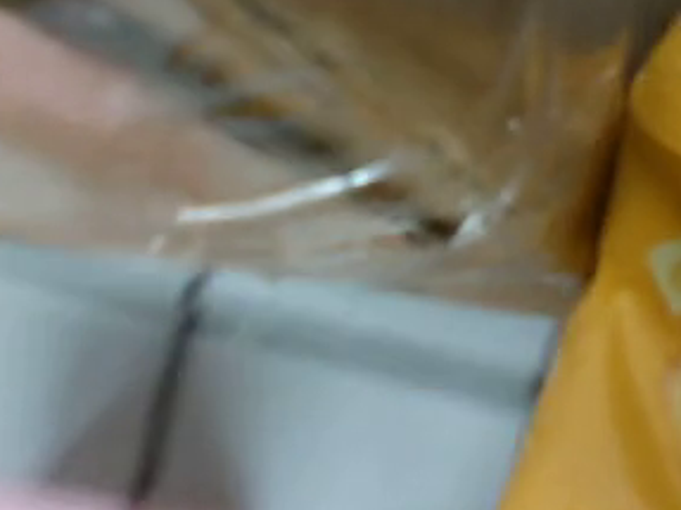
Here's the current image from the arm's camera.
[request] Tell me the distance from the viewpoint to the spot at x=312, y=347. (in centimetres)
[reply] Approximately 18.7 cm
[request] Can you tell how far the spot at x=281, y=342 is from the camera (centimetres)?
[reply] Approximately 18.9 cm
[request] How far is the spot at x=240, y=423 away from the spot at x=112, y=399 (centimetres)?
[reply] Approximately 2.0 cm
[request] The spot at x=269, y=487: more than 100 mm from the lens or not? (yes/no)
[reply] Yes
